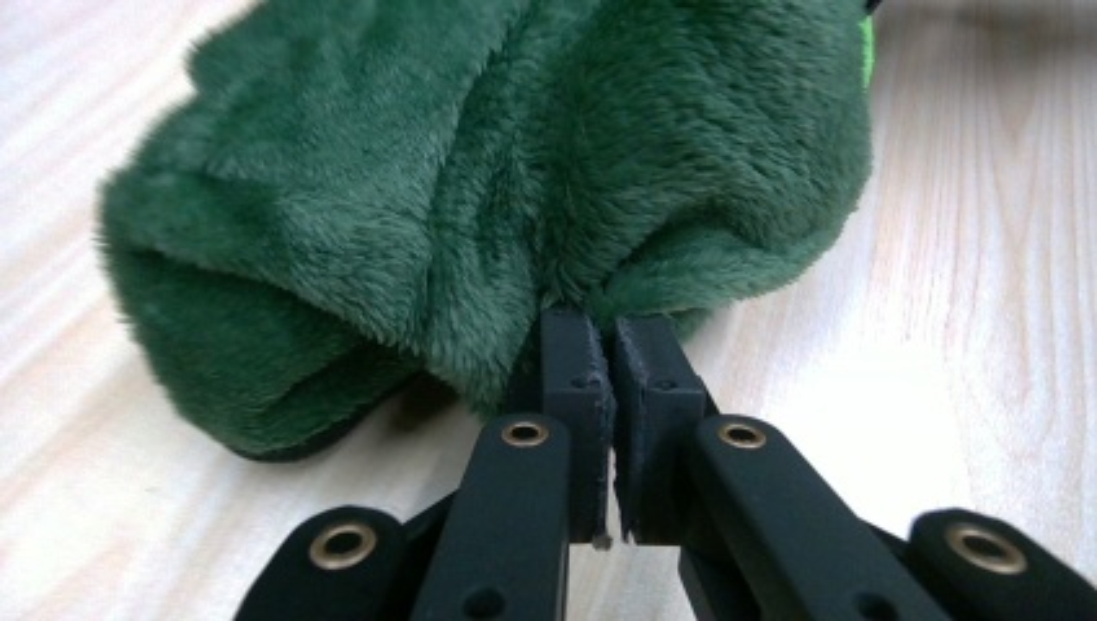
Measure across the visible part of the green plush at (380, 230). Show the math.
Real span: about 12.0 cm
Edges: (102, 230), (839, 230)
Span in the image = 839 - 102 = 737 px
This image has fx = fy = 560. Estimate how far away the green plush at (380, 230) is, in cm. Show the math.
Distance = focal length * real span / span in the image = 560 * 12.0 / 737 = 9.1 cm
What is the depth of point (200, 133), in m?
0.088
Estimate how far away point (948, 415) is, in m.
0.129
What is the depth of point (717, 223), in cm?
9.6
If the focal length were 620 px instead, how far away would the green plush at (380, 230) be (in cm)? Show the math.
Distance = focal length * real span / span in the image = 620 * 12.0 / 737 = 10.1 cm
